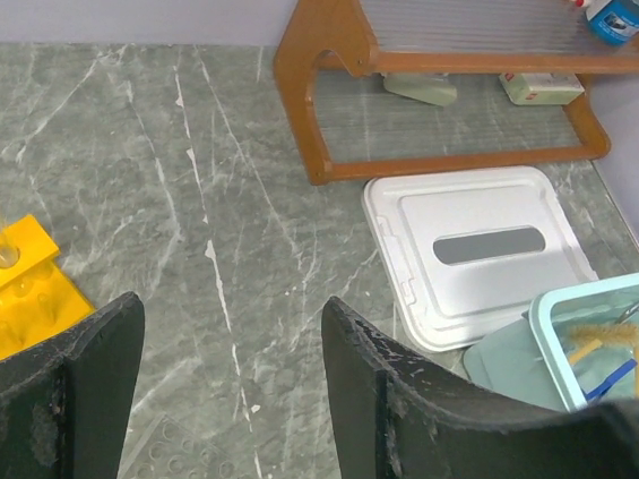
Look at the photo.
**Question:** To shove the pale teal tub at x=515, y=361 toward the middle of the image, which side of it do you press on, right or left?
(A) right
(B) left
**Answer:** (A) right

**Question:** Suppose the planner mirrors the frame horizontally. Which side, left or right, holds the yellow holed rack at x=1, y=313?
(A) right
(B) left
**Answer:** (A) right

